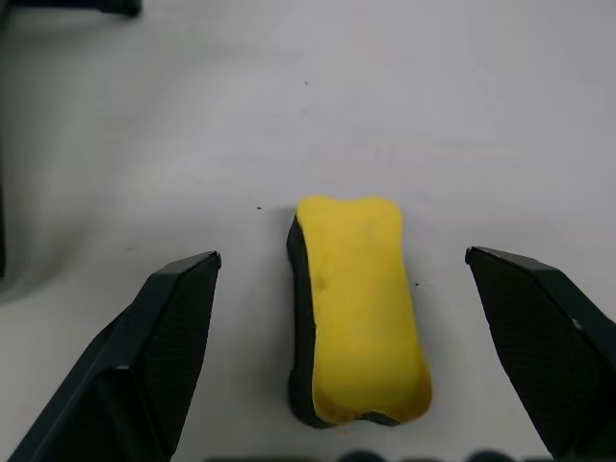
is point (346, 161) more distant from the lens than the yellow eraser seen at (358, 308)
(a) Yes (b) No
a
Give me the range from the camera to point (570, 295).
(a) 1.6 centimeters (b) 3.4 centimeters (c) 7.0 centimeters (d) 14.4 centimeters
c
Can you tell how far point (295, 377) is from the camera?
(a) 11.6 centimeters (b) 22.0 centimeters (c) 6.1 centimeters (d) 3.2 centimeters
a
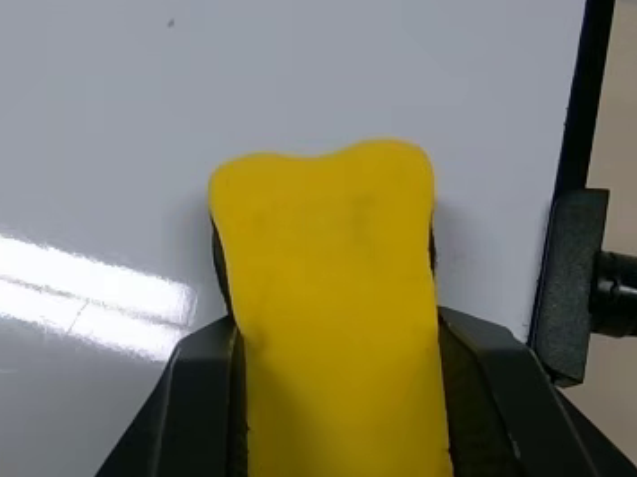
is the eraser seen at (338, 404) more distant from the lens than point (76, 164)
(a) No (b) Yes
a
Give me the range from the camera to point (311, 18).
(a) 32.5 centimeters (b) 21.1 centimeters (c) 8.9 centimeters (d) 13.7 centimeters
d
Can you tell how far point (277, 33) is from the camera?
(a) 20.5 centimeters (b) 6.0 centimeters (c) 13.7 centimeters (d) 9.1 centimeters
c
